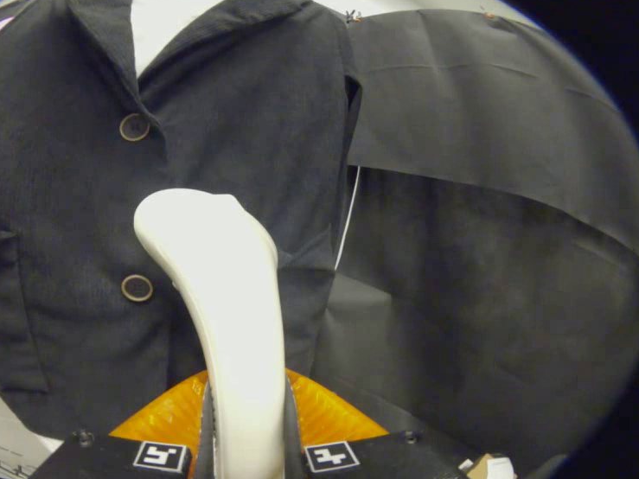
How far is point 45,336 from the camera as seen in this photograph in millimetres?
111

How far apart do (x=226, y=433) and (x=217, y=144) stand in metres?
0.191

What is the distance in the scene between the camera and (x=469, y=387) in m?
0.594

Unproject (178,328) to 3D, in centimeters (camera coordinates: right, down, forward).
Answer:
(-9.9, 7.2, 17.4)

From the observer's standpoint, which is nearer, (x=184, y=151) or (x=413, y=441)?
(x=413, y=441)

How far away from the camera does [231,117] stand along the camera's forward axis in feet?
0.582

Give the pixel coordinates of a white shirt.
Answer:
(167, 7)

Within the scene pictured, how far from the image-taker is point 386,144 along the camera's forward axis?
27.64 inches

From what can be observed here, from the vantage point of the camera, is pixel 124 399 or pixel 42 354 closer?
pixel 42 354

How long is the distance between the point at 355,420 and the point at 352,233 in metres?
0.856

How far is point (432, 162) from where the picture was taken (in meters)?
0.606

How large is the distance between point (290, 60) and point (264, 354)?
24.9 cm

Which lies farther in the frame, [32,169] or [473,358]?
[473,358]

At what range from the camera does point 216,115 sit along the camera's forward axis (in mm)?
171

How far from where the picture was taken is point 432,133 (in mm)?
601

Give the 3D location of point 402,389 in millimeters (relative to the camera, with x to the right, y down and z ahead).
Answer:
(290, 512, 743)

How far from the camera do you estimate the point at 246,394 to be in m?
0.094

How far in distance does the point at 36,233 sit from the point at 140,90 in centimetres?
12.4
